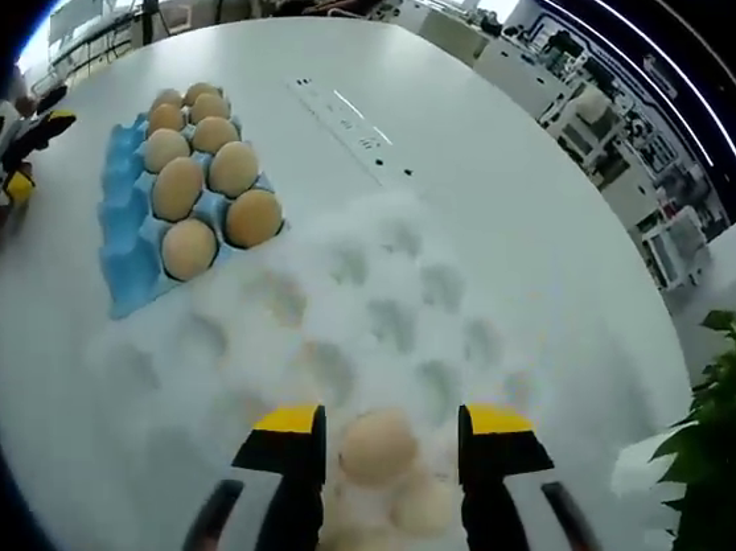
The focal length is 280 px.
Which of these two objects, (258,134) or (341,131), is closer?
(258,134)

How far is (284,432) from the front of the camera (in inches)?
3.35

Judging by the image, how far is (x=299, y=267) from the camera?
173 millimetres

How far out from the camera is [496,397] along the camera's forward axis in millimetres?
171

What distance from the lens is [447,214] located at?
0.28 meters

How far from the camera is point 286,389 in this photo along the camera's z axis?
0.14 meters

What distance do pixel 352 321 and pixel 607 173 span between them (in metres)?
2.42

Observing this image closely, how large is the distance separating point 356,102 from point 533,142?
412 millimetres

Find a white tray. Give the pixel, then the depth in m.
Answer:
[402,308], 0.183 m

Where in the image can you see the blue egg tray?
[124, 235]

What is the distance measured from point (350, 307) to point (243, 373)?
0.08 metres

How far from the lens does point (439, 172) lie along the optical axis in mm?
309

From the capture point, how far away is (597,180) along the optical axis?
1.58 meters

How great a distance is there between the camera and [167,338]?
129 mm

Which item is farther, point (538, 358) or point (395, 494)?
point (538, 358)

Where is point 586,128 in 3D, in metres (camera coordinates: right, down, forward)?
(1.414, -0.996, 1.230)

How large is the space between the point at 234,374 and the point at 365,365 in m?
0.08

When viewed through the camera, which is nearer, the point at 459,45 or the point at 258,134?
the point at 258,134

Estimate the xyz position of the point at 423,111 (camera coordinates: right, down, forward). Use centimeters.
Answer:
(8.2, -25.9, 37.8)
